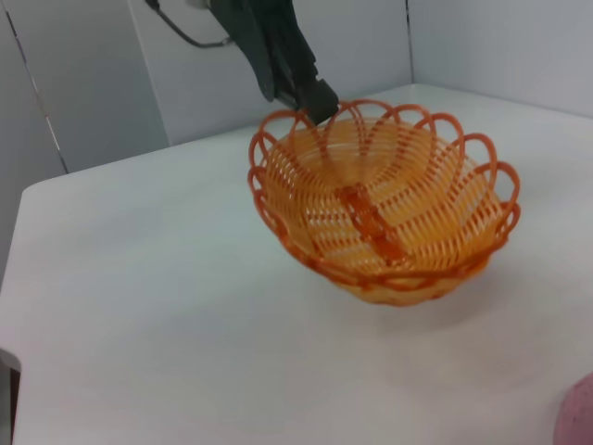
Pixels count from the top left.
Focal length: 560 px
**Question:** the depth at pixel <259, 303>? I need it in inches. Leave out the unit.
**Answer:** 14.7

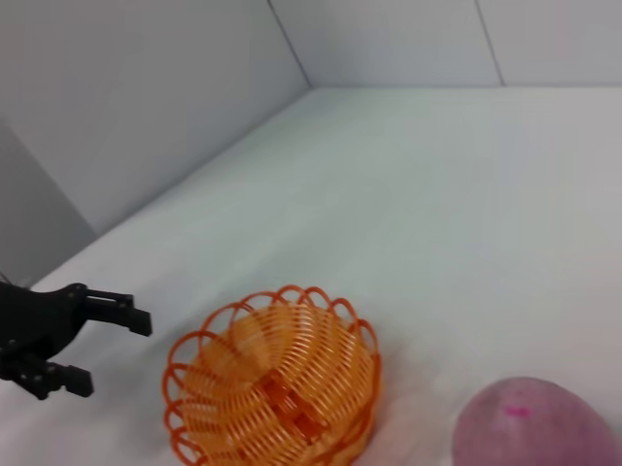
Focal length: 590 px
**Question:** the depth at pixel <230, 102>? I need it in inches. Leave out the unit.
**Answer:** 34.7

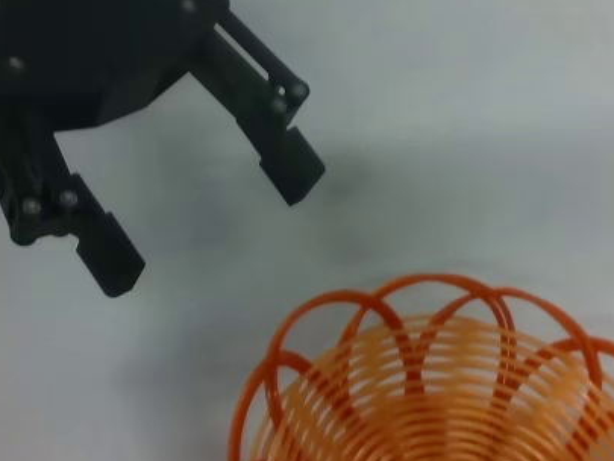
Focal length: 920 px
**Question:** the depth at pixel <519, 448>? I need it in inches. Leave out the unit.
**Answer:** 10.1

